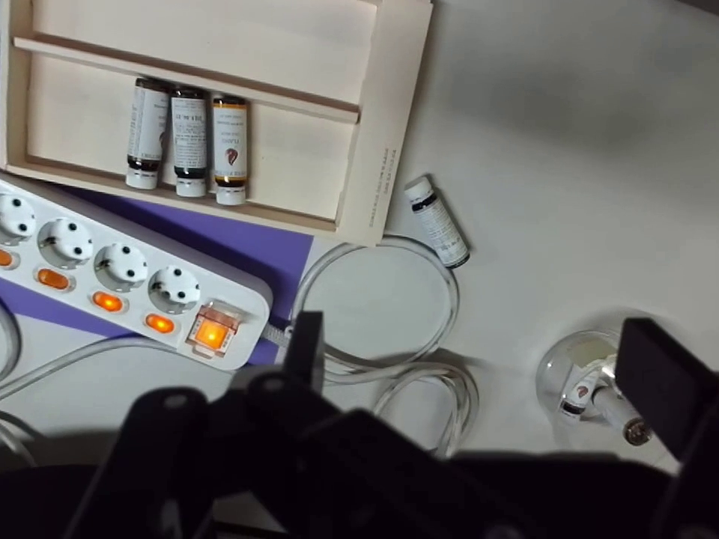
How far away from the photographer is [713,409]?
10.1cm

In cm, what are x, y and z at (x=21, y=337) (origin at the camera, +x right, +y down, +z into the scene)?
(-28.5, 5.8, 47.1)

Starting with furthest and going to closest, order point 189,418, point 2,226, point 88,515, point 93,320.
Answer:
1. point 93,320
2. point 2,226
3. point 189,418
4. point 88,515

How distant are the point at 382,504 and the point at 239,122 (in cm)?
37.2

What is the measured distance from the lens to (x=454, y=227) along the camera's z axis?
1.508 ft

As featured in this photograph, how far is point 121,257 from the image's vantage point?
0.43 metres

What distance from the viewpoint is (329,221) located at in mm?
456

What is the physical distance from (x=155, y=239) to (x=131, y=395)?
0.513 ft

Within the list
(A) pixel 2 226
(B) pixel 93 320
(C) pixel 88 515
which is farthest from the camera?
(B) pixel 93 320

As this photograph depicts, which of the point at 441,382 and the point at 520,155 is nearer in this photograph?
the point at 520,155

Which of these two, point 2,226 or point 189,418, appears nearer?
point 189,418

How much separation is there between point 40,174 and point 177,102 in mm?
113

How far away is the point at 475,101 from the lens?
44.2cm

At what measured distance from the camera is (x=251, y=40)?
0.41 metres

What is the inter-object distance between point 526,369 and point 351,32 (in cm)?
33.6

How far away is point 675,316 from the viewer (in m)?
0.51

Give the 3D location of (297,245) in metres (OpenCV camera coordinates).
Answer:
(-0.052, -0.021, 0.464)

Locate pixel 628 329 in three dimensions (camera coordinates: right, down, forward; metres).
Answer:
(0.077, 0.017, 0.155)

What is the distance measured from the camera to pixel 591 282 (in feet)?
1.63

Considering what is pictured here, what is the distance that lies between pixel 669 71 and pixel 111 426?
0.57 metres

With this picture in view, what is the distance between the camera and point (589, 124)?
0.45m

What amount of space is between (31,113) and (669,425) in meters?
0.45

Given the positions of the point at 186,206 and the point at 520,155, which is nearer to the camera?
the point at 186,206
